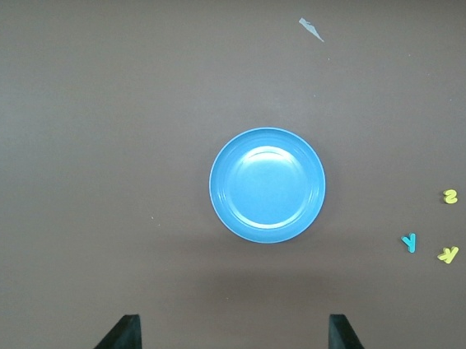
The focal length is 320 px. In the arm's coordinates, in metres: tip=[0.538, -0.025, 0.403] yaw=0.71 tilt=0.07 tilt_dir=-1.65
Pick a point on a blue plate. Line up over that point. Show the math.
Blue plate: pixel (267, 184)
Going straight down, the gripper lands at: (261, 205)
Gap right in the picture ≈ 0.012 m
Gap up in the picture ≈ 0.035 m
Picture right, in the arm's axes = (cos(yaw), sin(yaw)) = (cos(0.71), sin(0.71)) = (0.758, 0.652)
Picture up, in the arm's axes = (-sin(yaw), cos(yaw)) = (-0.652, 0.758)
Move = gap right × picture right + gap up × picture up = 0.012 × (0.758, 0.652) + 0.035 × (-0.652, 0.758) = (-0.014, 0.034) m
Goal = tip + move = (0.538, -0.025) + (-0.014, 0.034) = (0.524, 0.009) m
Length of the move = √((-0.014)² + 0.034²) = 0.037 m
Already lined up (within 0.02 m)? 0.037 ≥ 0.02, so no
